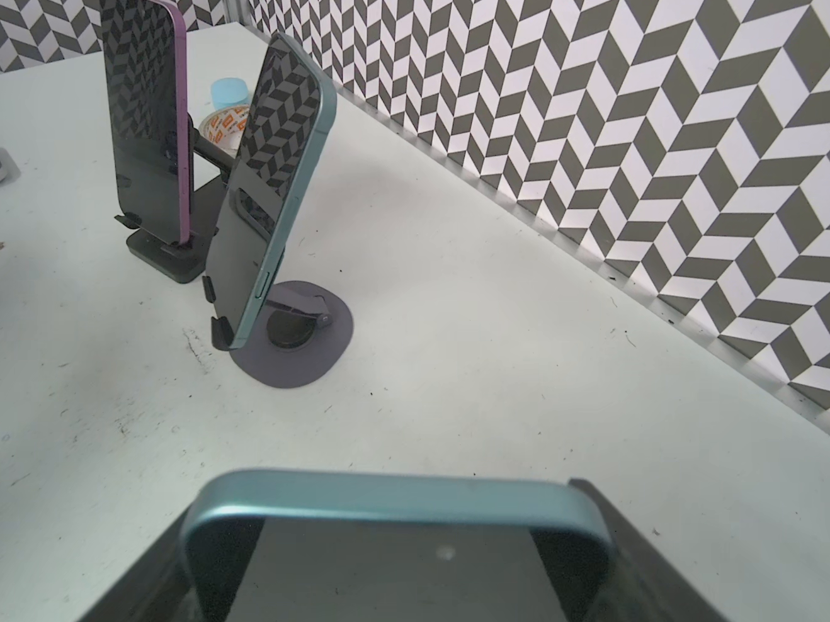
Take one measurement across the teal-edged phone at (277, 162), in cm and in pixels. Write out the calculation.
True span ≈ 15.4 cm
Edges: (223, 349), (308, 56)
Span in pixels = √((308 − 223)² + (349 − 56)²) = 305 px
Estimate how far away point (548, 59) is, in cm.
33.0
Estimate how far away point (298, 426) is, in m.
0.259
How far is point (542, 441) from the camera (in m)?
0.259
